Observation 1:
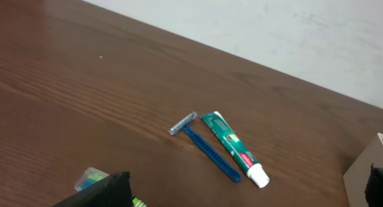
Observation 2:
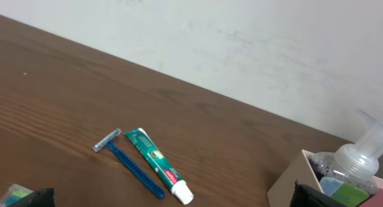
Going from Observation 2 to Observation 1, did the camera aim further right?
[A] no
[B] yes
[A]
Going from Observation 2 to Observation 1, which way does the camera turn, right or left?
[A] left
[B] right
[A]
